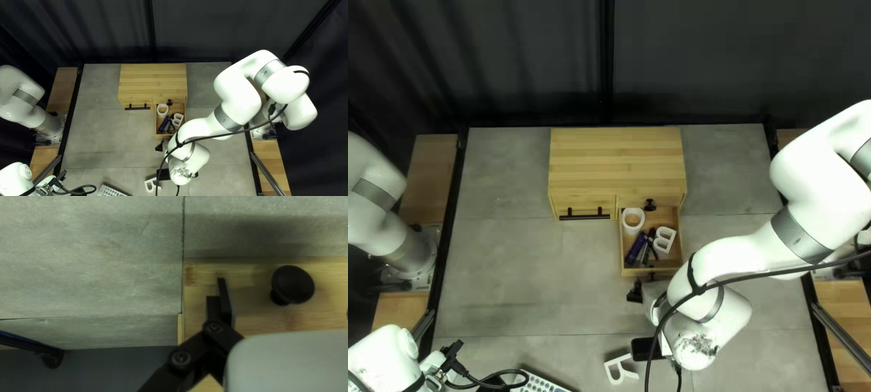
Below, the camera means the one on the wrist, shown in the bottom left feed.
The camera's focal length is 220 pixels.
(1) How wide does the round black knob near 293,285 measure in centimeters? A rough figure will do. Reply in plain English.
Solution: The round black knob near 293,285: about 3 centimetres.
